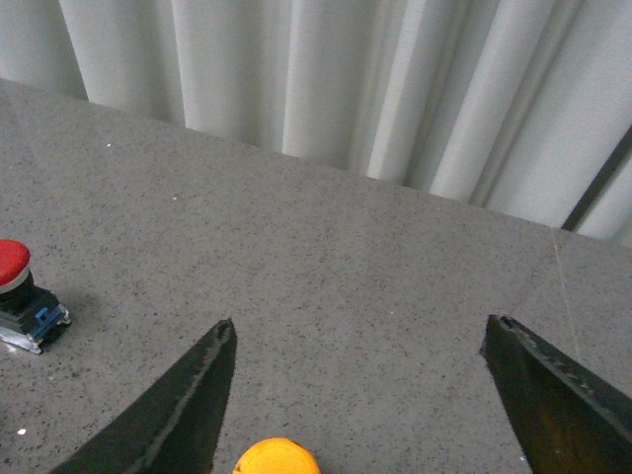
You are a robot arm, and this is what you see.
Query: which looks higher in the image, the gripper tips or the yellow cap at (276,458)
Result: the gripper tips
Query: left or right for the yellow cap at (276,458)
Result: left
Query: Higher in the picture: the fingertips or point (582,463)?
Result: the fingertips
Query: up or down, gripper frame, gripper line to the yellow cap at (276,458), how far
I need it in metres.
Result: down: 0.099
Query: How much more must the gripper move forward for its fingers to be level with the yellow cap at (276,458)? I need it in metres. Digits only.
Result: 0.025
